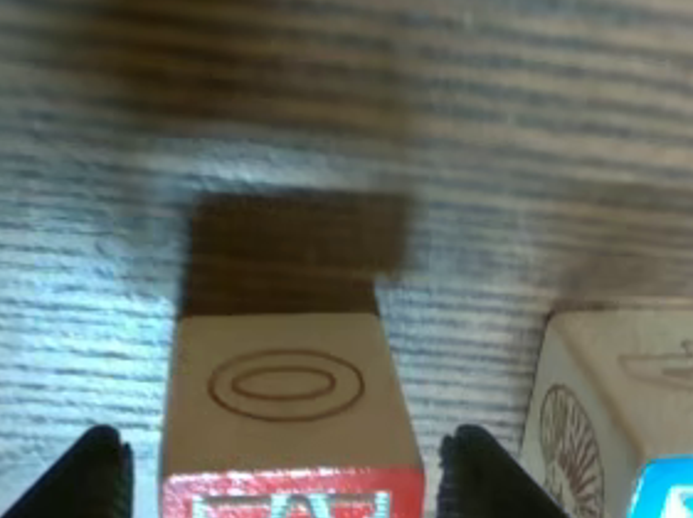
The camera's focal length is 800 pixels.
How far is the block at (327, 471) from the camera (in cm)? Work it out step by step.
True size ≈ 2.9 cm
Endpoints: (161, 473), (422, 470)
Apparent size = √((422 - 161)² + (473 - 470)²) = 261 px
Depth = focal length · true size / apparent size = 800 · 2.9 / 261 = 8.9 cm
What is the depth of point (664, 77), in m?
0.103
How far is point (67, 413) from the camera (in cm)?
12.1
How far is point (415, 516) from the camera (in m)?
0.090
